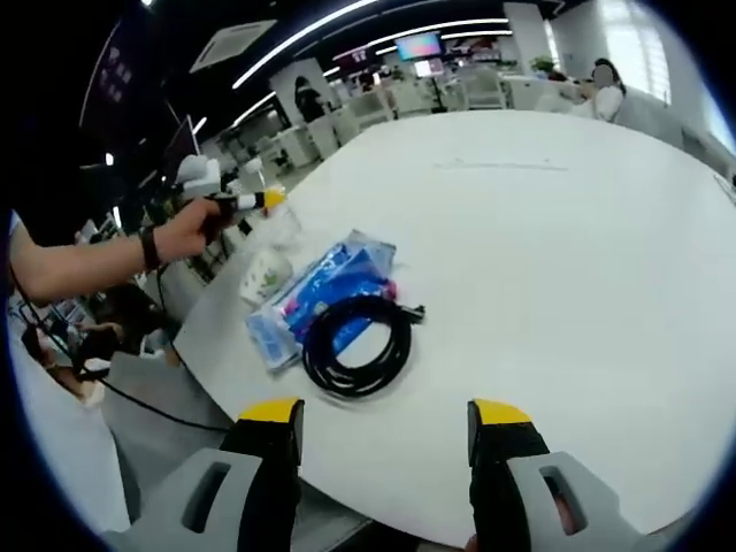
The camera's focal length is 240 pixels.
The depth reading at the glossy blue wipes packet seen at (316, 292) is 0.27m.
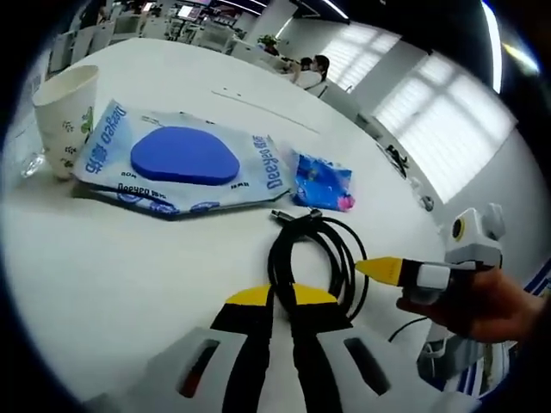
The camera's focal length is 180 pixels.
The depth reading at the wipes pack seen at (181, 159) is 0.14m.
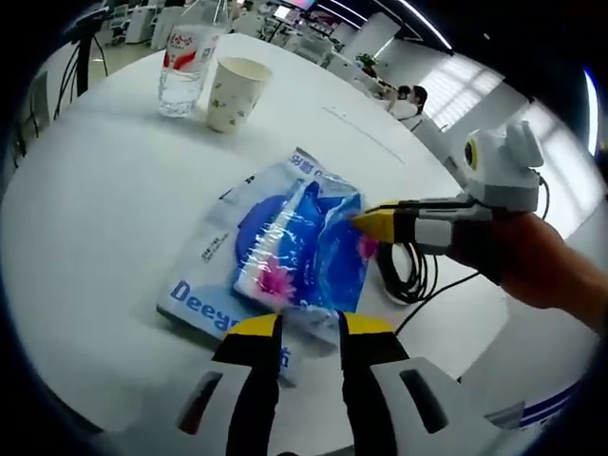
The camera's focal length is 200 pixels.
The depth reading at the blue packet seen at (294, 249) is 0.16m.
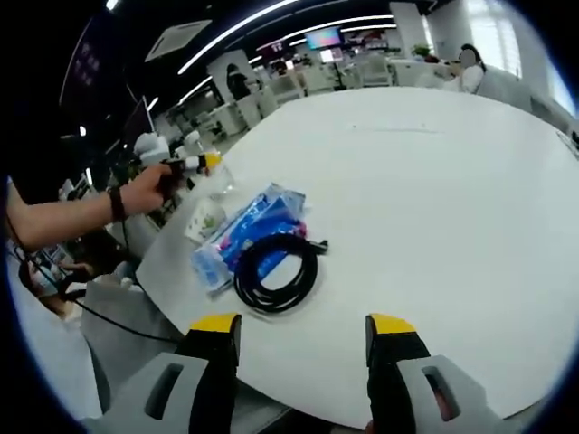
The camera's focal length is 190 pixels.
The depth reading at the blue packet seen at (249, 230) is 0.28m.
